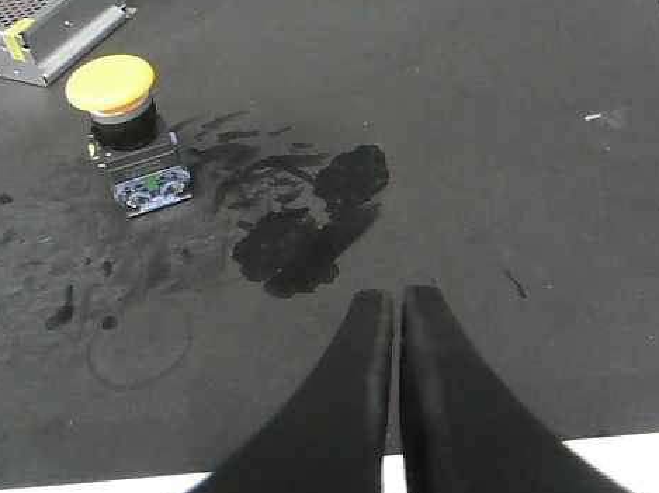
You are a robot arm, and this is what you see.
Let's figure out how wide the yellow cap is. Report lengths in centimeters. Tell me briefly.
Probably around 3.8 cm.
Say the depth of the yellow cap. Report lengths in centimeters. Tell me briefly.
It's about 31.7 cm away.
